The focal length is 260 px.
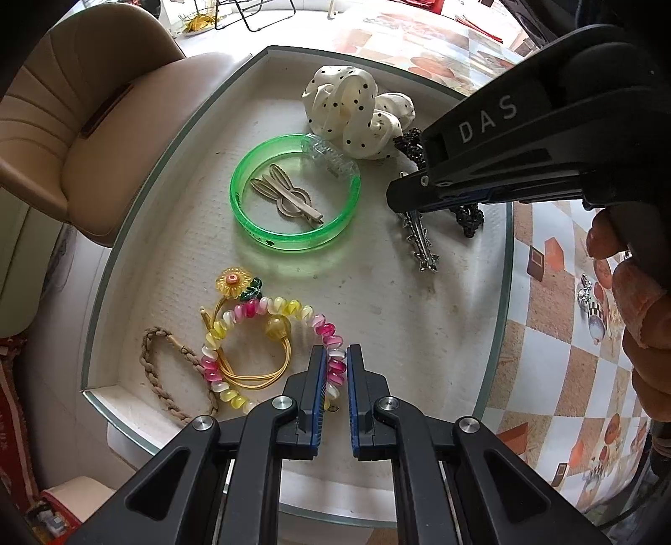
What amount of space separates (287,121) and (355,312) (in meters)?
0.14

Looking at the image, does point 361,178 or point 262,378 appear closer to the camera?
point 262,378

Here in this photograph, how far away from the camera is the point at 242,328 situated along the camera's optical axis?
129 millimetres

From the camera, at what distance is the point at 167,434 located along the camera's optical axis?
0.11 metres

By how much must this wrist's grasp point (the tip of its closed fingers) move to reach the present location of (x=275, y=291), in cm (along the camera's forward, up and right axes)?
(0.5, 3.2, -3.3)

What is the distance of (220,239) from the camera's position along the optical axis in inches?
5.48

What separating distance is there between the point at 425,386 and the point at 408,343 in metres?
0.03

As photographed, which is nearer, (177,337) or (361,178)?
(177,337)

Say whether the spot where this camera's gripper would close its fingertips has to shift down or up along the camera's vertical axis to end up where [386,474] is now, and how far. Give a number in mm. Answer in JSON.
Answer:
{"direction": "down", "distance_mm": 78}

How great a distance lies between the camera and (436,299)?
0.473ft

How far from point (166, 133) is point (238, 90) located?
0.904 feet

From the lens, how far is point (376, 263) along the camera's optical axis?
14.4 cm

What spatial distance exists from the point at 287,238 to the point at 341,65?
158 millimetres

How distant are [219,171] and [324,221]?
0.08 m

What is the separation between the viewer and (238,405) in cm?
11.6

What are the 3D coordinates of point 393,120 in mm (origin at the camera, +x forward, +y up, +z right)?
(132, 101, 33)

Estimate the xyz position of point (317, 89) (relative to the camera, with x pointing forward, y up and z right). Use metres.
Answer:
(0.132, 0.128, -0.013)

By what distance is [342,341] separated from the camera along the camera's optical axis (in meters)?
0.14

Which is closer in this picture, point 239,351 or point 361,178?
point 239,351

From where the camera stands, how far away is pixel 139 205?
110 millimetres

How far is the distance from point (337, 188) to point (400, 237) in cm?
4.8

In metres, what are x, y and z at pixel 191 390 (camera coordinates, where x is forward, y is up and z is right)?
(0.121, -0.059, -0.083)

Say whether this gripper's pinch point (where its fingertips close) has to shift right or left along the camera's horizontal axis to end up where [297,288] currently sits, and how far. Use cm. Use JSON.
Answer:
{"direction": "left", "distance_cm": 2.2}

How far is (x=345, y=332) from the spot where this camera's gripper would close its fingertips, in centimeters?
1.2

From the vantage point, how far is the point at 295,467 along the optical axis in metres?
0.12
